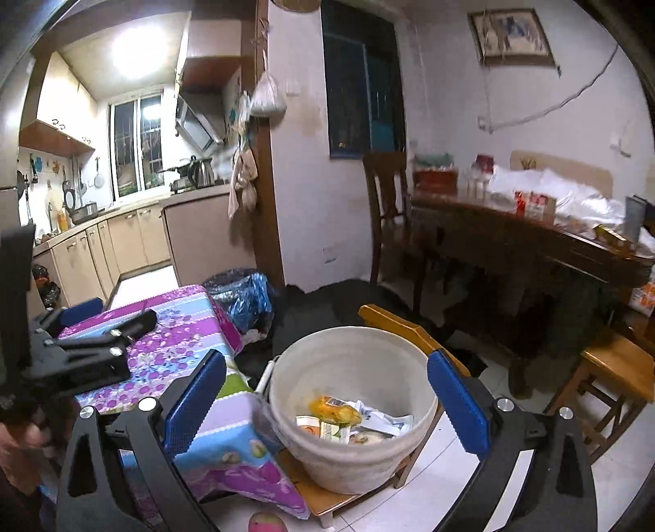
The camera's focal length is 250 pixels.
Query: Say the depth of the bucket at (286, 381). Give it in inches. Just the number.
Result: 15.6
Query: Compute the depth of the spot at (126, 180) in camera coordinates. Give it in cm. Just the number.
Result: 229.1
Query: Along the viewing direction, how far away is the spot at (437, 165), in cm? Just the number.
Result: 154.2
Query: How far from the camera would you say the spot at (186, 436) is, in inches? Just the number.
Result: 2.9
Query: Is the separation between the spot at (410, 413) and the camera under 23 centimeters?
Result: no
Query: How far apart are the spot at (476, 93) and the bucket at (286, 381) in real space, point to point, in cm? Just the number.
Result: 210.0
